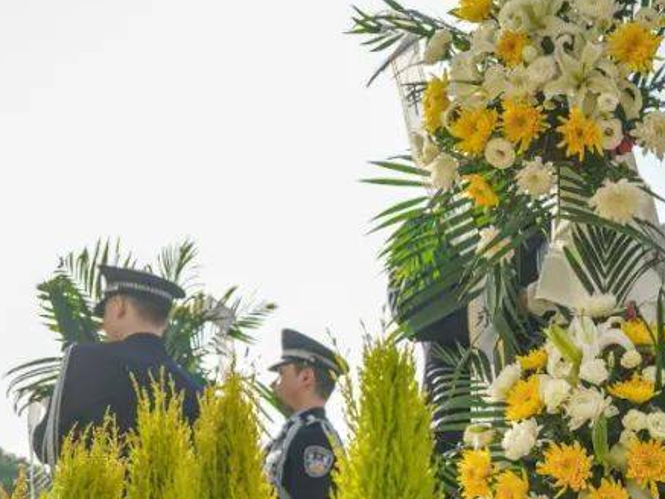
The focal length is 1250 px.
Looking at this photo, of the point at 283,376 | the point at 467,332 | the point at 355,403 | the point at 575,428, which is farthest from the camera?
the point at 283,376

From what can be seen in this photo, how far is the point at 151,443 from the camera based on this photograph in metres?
3.05

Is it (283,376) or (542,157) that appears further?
(283,376)

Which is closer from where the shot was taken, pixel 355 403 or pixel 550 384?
pixel 355 403

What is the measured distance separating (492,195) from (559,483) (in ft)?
2.97

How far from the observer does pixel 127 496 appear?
316 cm

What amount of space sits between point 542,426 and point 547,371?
0.55ft

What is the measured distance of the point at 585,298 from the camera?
359 cm

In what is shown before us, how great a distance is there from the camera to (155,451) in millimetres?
3030

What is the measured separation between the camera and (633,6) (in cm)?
386

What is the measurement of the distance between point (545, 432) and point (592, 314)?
0.42m

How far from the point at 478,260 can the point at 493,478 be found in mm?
706

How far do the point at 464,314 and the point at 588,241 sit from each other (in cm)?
93

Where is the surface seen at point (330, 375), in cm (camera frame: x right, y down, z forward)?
(0, 83, 832)

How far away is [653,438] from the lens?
3.19 metres

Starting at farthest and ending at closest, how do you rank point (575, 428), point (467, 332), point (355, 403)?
point (467, 332) > point (575, 428) > point (355, 403)

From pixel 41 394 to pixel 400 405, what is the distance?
928 cm

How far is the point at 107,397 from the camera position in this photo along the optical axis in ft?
22.2

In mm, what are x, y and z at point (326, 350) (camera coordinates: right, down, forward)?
(-33, 666, 8260)

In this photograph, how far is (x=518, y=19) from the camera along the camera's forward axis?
372 cm

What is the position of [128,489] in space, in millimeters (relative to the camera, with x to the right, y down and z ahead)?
(-478, 569, 3023)

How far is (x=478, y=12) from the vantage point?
3.85 meters

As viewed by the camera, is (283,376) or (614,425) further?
(283,376)
